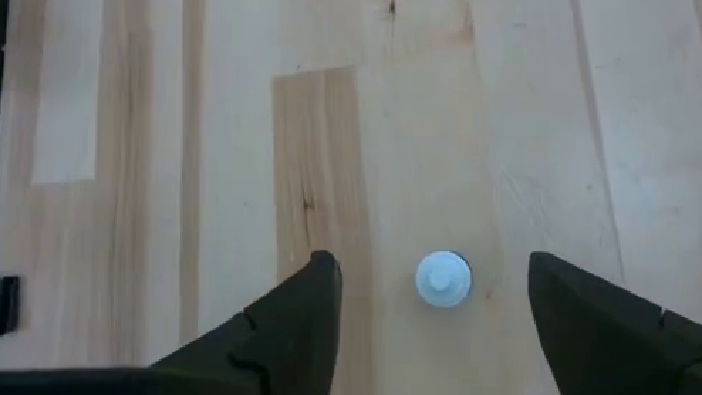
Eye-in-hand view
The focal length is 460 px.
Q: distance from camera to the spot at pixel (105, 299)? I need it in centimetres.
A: 20.8cm
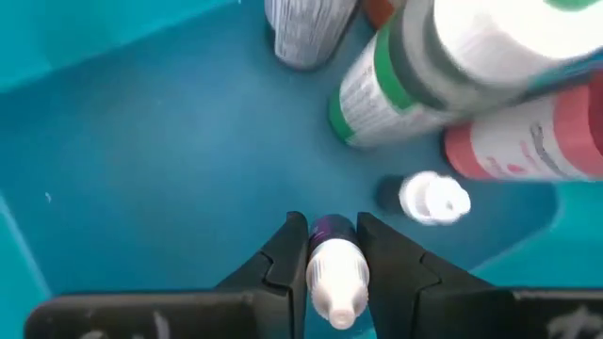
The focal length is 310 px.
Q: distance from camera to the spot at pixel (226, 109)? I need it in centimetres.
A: 13.6cm
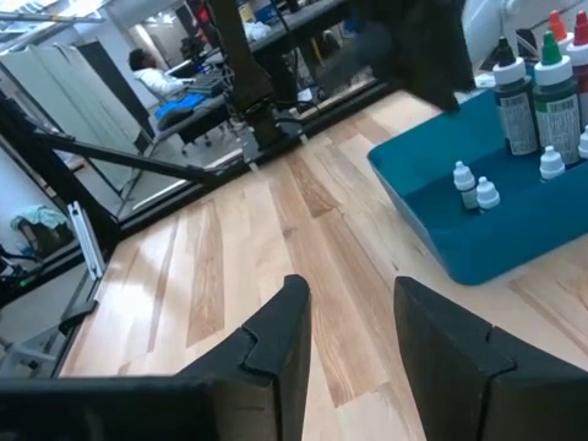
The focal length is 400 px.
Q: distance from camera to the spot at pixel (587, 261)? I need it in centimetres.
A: 27.3cm
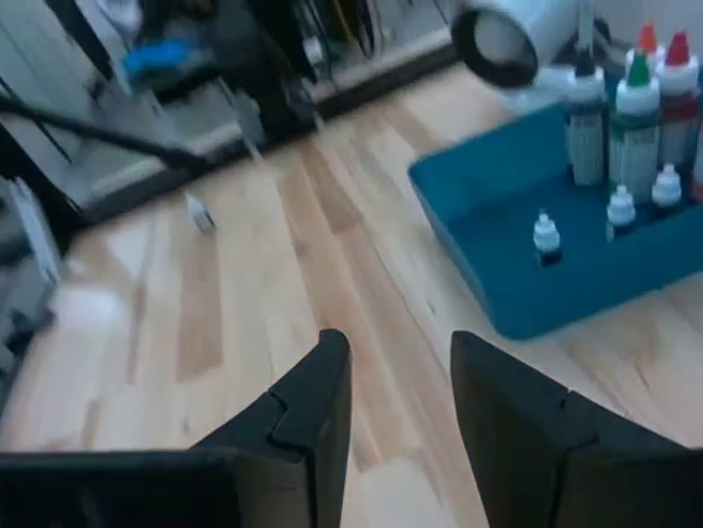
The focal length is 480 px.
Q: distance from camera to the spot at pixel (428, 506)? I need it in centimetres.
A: 26.7cm
